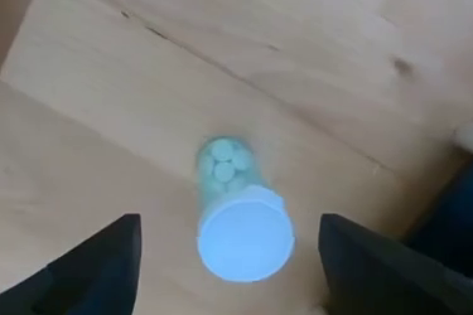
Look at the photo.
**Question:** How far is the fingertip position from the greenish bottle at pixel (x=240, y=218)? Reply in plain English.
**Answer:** Distance from the claw tips to the greenish bottle at pixel (x=240, y=218) is estimated at 3 mm.

